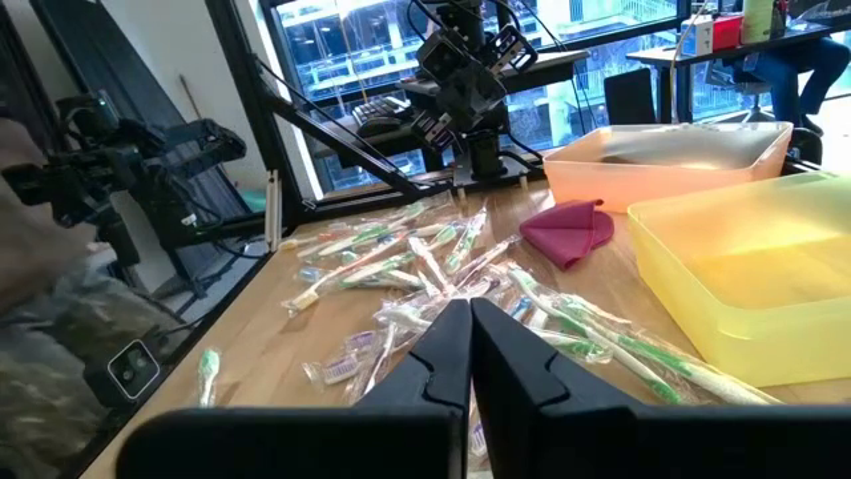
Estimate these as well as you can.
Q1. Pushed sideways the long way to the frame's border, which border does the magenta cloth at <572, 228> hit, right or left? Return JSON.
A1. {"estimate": "left"}

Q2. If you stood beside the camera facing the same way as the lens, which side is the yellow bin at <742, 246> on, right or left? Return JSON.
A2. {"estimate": "right"}

